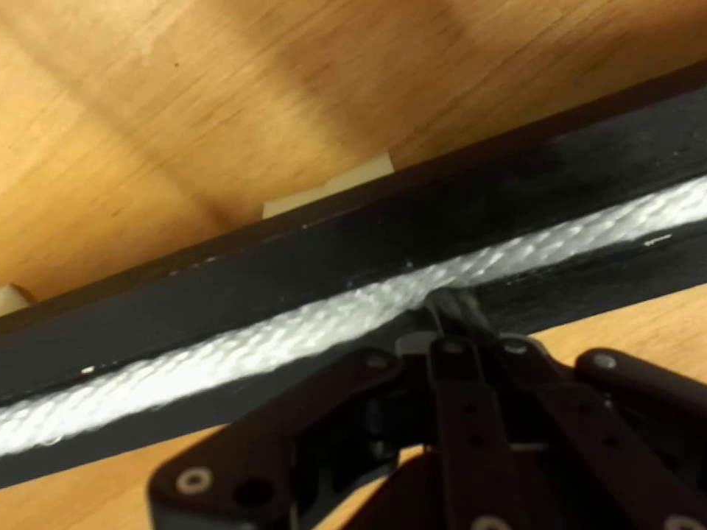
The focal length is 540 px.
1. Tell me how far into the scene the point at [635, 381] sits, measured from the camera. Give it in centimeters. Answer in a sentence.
The z-distance from the camera to the point at [635, 381] is 11 cm.
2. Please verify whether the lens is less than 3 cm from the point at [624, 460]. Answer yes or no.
No.
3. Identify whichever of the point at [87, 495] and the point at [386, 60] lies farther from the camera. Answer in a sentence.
Depth comparison of the point at [87, 495] and the point at [386, 60]: the farther is the point at [87, 495].
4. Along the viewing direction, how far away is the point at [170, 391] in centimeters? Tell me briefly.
The scene depth at the point at [170, 391] is 19 cm.
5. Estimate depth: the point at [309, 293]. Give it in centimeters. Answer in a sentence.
Relative to the camera, the point at [309, 293] sits at a depth of 17 cm.
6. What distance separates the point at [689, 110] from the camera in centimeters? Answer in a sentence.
The point at [689, 110] appears at a camera distance of 14 cm.
